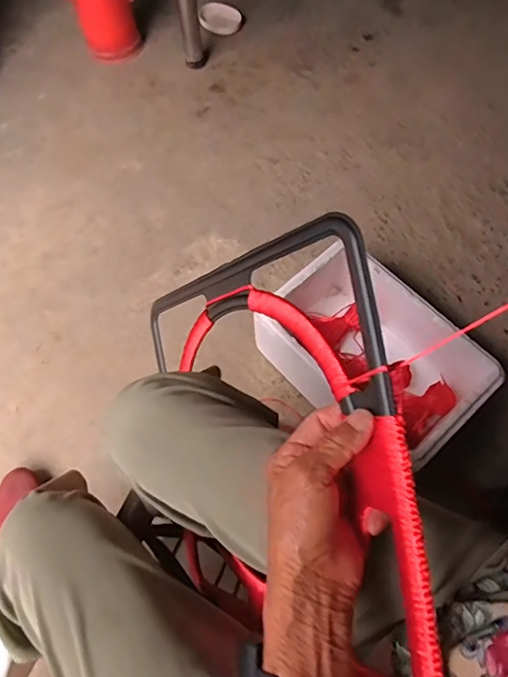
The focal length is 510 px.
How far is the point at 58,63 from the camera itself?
1.35 meters

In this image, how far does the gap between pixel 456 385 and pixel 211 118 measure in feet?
2.68

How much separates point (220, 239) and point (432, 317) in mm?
466

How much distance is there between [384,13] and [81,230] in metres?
1.07

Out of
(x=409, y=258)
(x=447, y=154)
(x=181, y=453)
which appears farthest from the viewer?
(x=447, y=154)

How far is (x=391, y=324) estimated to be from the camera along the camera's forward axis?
0.89 m

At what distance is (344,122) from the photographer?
1197 mm

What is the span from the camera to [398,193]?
1.09 metres

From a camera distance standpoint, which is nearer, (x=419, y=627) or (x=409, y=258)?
(x=419, y=627)

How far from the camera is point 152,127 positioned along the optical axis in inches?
44.70

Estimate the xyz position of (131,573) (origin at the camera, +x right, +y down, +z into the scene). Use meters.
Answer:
(-0.092, 0.175, 0.386)

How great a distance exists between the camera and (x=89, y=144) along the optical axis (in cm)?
114.4

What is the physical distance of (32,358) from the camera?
943mm

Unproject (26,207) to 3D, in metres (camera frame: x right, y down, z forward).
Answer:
(-0.499, -0.289, 1.084)

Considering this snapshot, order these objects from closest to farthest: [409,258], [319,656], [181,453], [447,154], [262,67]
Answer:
[319,656] < [181,453] < [409,258] < [447,154] < [262,67]

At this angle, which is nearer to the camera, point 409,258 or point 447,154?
point 409,258

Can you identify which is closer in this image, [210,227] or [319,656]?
[319,656]

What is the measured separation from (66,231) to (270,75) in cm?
64.6

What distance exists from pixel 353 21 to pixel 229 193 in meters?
0.75

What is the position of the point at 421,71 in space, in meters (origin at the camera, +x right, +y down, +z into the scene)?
(0.427, -0.685, 1.259)

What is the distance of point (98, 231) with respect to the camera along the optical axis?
1053 millimetres

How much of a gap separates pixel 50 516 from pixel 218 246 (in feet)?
2.44

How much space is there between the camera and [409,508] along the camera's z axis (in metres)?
0.32
